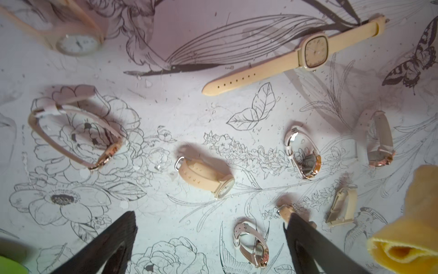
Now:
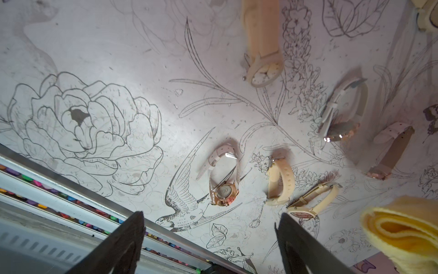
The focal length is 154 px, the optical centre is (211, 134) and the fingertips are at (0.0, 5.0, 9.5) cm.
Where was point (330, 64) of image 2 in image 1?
[265, 138]
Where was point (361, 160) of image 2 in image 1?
[359, 153]
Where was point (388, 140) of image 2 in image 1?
[368, 127]
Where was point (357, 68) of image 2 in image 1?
[289, 122]
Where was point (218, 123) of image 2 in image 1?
[222, 218]
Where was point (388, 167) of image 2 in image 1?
[386, 148]
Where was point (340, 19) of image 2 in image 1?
[247, 119]
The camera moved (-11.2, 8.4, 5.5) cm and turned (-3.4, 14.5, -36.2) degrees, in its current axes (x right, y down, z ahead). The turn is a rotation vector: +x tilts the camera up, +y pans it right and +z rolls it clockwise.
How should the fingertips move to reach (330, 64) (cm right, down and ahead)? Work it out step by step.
Match in image 1: (265, 138)
Lens distortion: small
With the camera's turn undone = (265, 138) rotated by (3.4, -14.5, 36.2) degrees = (217, 147)
Parallax in x = 217 - 330 = -113 px
Pixels from centre = 217 - 211 = 6 px
Depth = (focal length * move right - pixels from centre * move ahead) / parallax = (154 * (-11.2) - 6 * 5.5) / (-113) = (-1724.8 - 33) / (-113) = -1757.8 / (-113) = 15.6 cm
Right of the camera: about 12.1 cm
Down from the camera: about -6.6 cm
Offset = (right, down, depth) - fingertips = (12.1, -6.6, 15.6) - (0.0, 5.0, 9.5) = (12.1, -11.6, 6.1) cm
Between the fingers? no
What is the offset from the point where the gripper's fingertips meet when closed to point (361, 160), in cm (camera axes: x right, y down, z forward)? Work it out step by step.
Match in image 1: (359, 153)
Lens distortion: small
With the camera's turn undone = (359, 153) rotated by (3.4, -14.5, 36.2) degrees = (269, 201)
Parallax in x = 269 - 361 = -92 px
Pixels from centre = 269 - 211 = 58 px
Depth = (focal length * move right - pixels from centre * move ahead) / parallax = (154 * (-11.2) - 58 * 5.5) / (-92) = (-1724.8 - 319) / (-92) = -2043.8 / (-92) = 22.2 cm
Right of the camera: about 21.8 cm
Down from the camera: about 3.6 cm
Offset = (right, down, depth) - fingertips = (21.8, 3.6, 22.2) - (0.0, 5.0, 9.5) = (21.8, -1.4, 12.7) cm
Between the fingers? no
